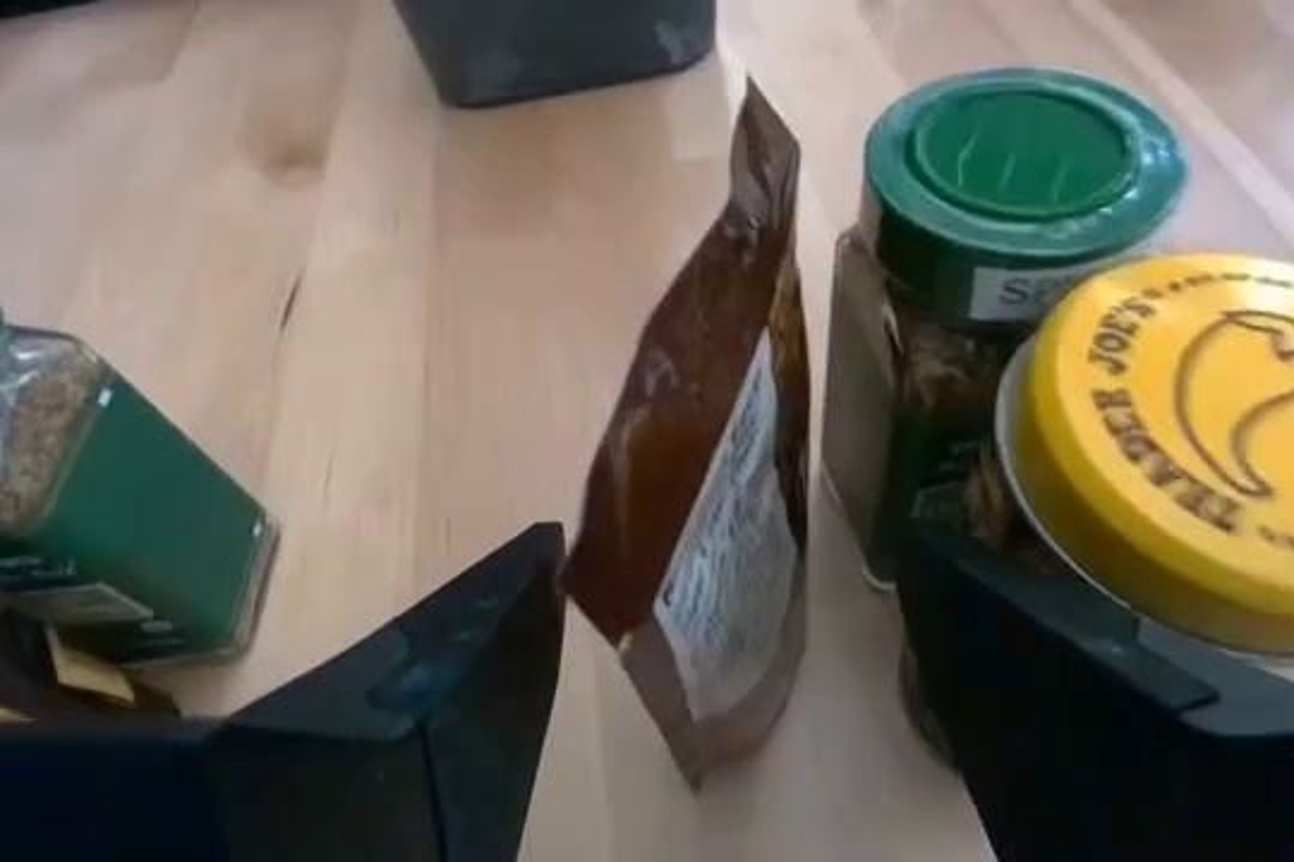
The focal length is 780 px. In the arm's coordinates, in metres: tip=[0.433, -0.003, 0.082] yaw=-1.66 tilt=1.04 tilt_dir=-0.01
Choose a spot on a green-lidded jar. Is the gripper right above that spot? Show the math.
Green-lidded jar: pixel (58, 499)
Where the gripper would land: (725, 567)
Error right in the image ≈ -0.123 m
Error up in the image ≈ 0.027 m
Image right, in the arm's axes = (cos(yaw), sin(yaw)) = (cos(-1.66), sin(-1.66)) = (-0.089, -0.996)
Image up, in the arm's axes = (-sin(yaw), cos(yaw)) = (0.996, -0.089)
Move = error right · image right + error up · image up = -0.123 · (-0.089, -0.996) + 0.027 · (0.996, -0.089) = (0.038, 0.120) m
New position = tip + move = (0.433, -0.003) + (0.038, 0.120) = (0.471, 0.117) m
Length of the move = √(0.038² + 0.120²) = 0.126 m
Lined up (within 0.02 m)? 0.126 ≥ 0.02, so no
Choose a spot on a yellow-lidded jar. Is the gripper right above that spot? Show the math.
Yellow-lidded jar: pixel (1208, 441)
Where the gripper would land: (725, 567)
Error right in the image ≈ 0.053 m
Error up in the image ≈ -0.003 m
Image right, in the arm's axes = (cos(yaw), sin(yaw)) = (cos(-1.66), sin(-1.66)) = (-0.089, -0.996)
Image up, in the arm's axes = (-sin(yaw), cos(yaw)) = (0.996, -0.089)
Move = error right · image right + error up · image up = 0.053 · (-0.089, -0.996) + (-0.003) · (0.996, -0.089) = (-0.008, -0.053) m
New position = tip + move = (0.433, -0.003) + (-0.008, -0.053) = (0.425, -0.056) m
Length of the move = √((-0.008)² + (-0.053)²) = 0.054 m
Lined up (within 0.02 m)? 0.054 ≥ 0.02, so no
